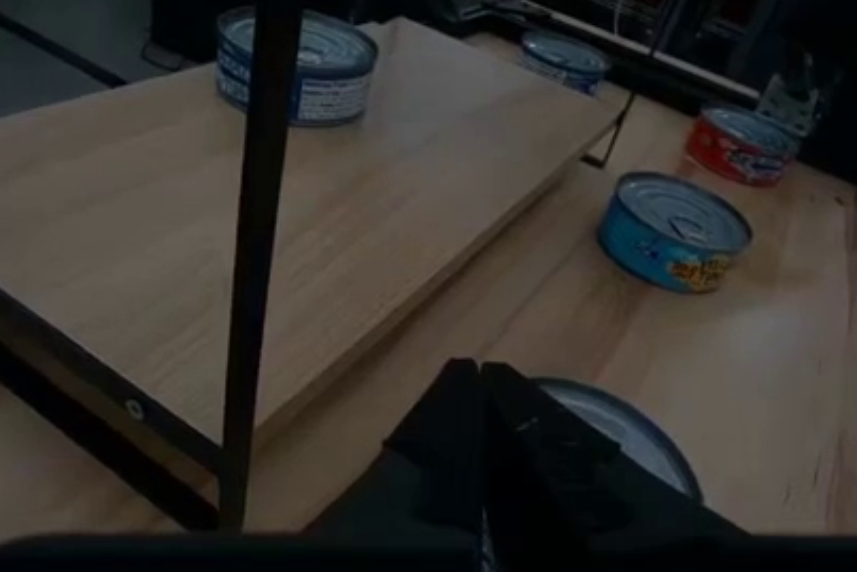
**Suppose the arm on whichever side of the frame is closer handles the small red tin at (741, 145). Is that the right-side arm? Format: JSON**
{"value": "yes"}

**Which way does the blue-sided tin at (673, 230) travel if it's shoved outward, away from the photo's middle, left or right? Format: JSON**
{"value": "right"}

